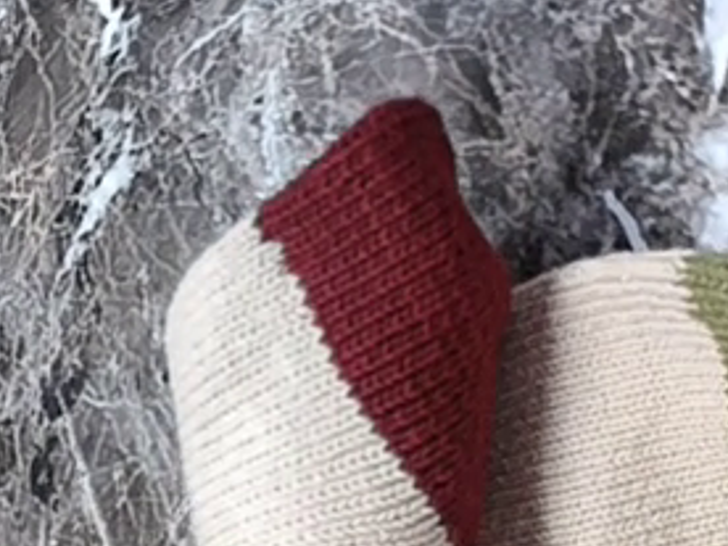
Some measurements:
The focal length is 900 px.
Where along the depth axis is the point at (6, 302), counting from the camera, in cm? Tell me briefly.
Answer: Roughly 18.7 cm.
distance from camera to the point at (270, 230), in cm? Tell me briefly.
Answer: The depth is 9.4 cm.
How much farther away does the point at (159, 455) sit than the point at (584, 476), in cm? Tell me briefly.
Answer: The gap is 5.2 cm.
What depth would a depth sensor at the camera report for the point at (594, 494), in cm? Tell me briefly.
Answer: Depth: 9.6 cm.
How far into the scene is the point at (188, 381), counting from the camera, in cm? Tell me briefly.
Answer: Estimated at 9.9 cm.
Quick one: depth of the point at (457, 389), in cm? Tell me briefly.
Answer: Close to 9.2 cm.
